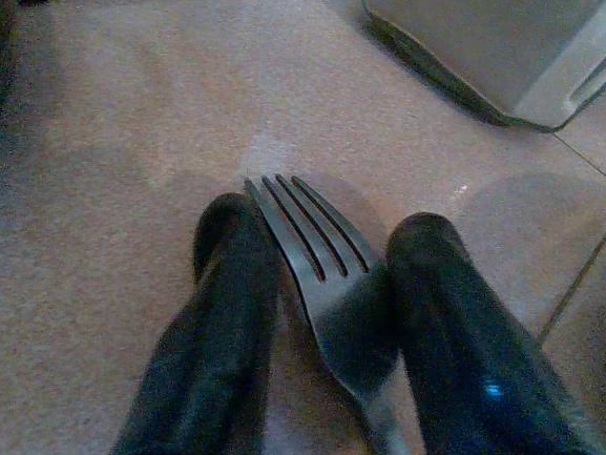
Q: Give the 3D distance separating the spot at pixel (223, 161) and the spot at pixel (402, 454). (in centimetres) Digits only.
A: 8.6
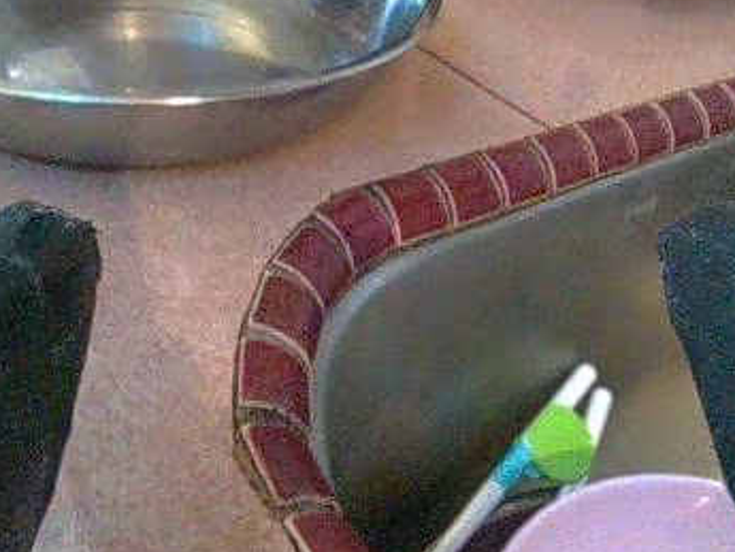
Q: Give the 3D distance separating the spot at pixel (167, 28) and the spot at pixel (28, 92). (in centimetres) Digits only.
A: 11.8
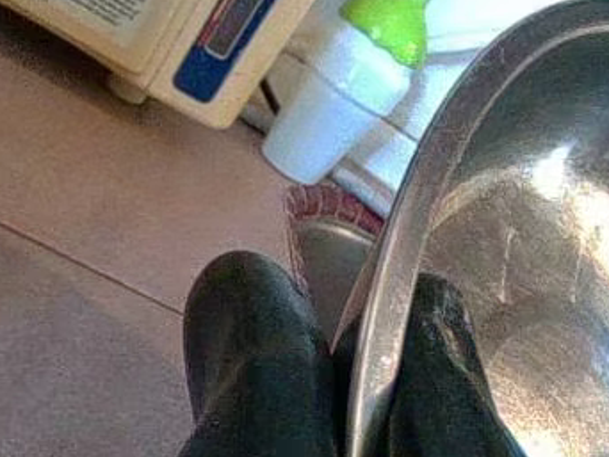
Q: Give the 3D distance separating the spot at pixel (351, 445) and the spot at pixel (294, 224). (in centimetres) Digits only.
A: 29.0
